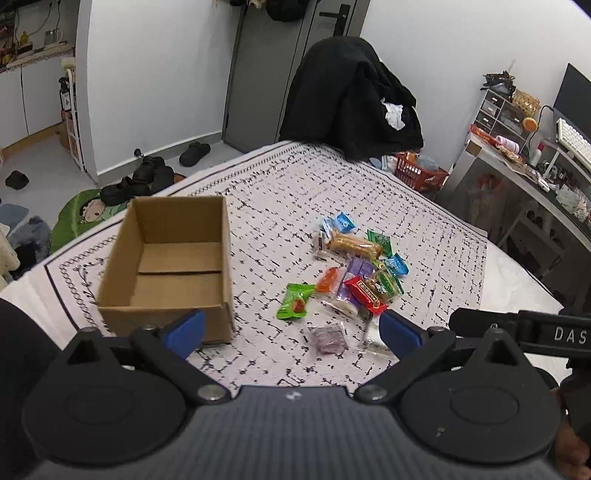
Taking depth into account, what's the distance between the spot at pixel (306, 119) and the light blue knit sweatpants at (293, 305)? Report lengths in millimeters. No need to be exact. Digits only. not in the image
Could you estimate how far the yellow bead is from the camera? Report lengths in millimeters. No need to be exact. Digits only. no yellow bead in this image
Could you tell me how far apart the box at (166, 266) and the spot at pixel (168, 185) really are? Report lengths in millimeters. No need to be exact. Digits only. 957
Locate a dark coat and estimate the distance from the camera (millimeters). (351, 96), 678 millimeters
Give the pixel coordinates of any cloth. (406, 222)
